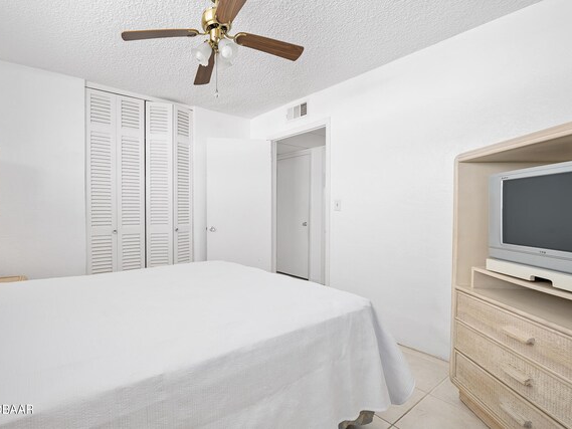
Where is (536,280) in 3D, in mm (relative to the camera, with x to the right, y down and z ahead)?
(1211, 322, 1417)

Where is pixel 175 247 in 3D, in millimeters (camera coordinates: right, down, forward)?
(-1337, 399, 3324)

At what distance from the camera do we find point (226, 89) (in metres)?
3.01

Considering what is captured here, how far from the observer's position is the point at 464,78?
82.3 inches

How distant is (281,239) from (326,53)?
3165 millimetres

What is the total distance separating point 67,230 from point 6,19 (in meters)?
1.70

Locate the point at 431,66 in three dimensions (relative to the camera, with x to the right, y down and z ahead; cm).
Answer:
(114, -116, 226)

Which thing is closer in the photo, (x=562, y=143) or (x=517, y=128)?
(x=562, y=143)

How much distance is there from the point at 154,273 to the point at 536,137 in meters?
2.11

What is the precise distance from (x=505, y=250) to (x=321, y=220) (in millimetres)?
2933

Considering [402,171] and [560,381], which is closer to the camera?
[560,381]

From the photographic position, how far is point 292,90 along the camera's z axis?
308cm

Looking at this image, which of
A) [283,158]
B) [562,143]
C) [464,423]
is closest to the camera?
[562,143]

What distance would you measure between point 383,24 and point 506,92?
928 mm

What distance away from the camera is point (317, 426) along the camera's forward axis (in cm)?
101

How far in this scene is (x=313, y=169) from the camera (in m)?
4.50

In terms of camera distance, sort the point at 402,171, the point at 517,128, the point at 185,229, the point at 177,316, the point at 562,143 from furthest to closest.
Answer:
the point at 185,229, the point at 402,171, the point at 517,128, the point at 562,143, the point at 177,316

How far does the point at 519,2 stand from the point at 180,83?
2.75 meters

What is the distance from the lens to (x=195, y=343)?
2.87 feet

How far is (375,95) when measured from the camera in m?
2.62

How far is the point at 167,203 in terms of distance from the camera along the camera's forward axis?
327 centimetres

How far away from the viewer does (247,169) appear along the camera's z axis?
3.65 metres

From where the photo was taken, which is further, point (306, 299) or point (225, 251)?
point (225, 251)
